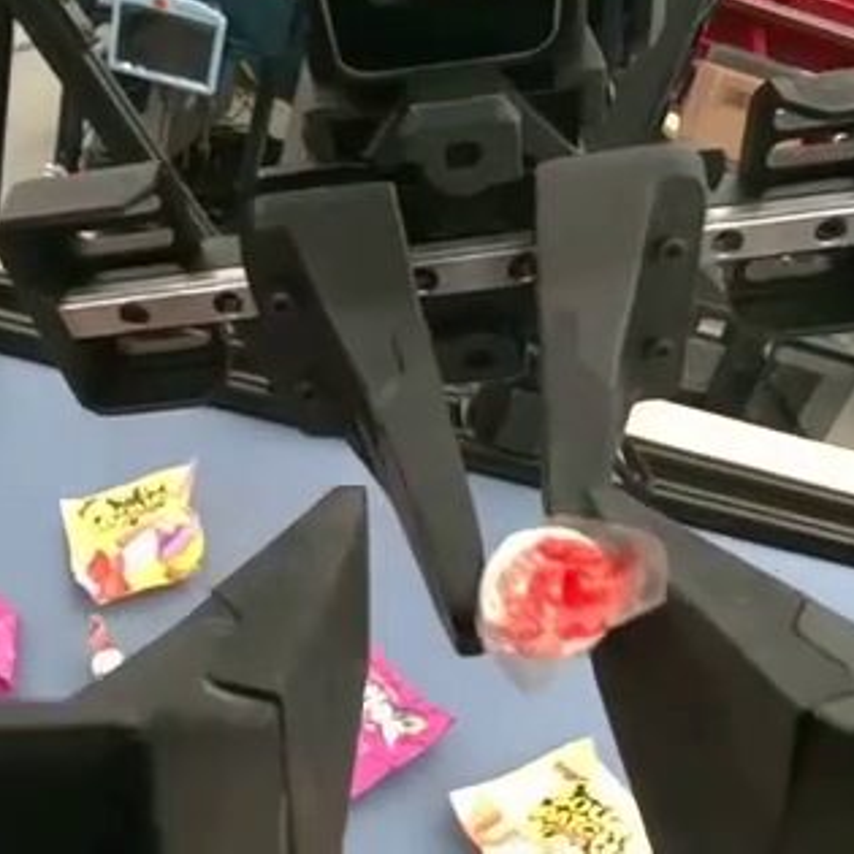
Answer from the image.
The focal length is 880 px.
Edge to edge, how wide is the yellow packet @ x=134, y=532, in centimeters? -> About 5.9 centimeters
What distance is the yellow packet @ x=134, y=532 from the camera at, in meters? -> About 0.402 meters
